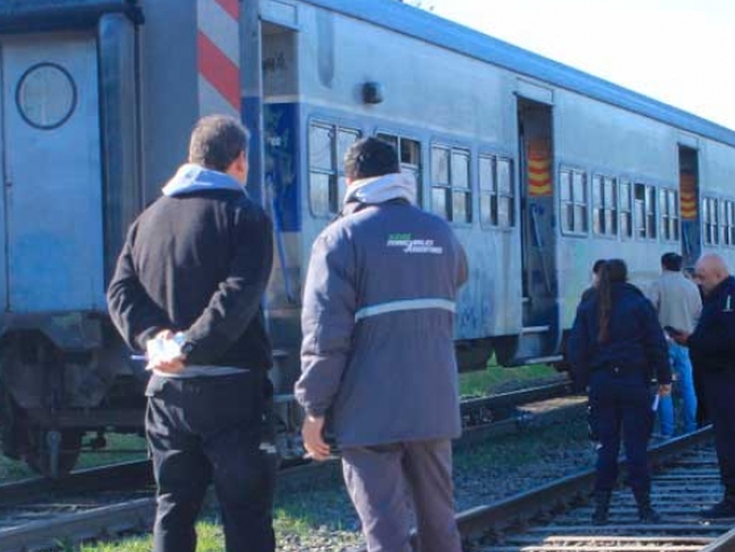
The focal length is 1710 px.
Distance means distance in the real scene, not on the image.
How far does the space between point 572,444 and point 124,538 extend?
21.7 feet

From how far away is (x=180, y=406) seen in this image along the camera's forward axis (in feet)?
19.4

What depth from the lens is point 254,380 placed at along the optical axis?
5989 millimetres

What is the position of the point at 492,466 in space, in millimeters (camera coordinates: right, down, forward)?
(1037, 1577, 14093)

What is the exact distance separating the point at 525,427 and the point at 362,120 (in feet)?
19.3

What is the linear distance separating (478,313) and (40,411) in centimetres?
434

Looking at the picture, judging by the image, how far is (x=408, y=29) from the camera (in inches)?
539

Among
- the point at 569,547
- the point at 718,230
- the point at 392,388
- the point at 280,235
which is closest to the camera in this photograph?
the point at 392,388

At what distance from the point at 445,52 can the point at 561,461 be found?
3.60 metres

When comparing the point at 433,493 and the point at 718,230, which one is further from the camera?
the point at 718,230

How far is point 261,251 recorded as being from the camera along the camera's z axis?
5.91 meters

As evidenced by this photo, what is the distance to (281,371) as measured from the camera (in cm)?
1172

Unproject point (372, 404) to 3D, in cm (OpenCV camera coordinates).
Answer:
(2, 44, 579)

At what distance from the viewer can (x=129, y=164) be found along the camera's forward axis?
36.3 ft

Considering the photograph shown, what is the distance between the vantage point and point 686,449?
14.8m

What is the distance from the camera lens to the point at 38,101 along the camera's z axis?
11477 millimetres

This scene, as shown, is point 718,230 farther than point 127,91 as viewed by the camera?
Yes

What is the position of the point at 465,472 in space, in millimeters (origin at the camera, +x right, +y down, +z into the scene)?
(786, 1577, 13715)

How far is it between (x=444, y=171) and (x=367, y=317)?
848 cm

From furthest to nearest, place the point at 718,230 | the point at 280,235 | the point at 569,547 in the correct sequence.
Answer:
the point at 718,230, the point at 280,235, the point at 569,547

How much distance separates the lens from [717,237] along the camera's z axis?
78.5 ft

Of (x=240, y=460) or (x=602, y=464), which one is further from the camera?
(x=602, y=464)

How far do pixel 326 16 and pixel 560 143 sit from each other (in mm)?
5575
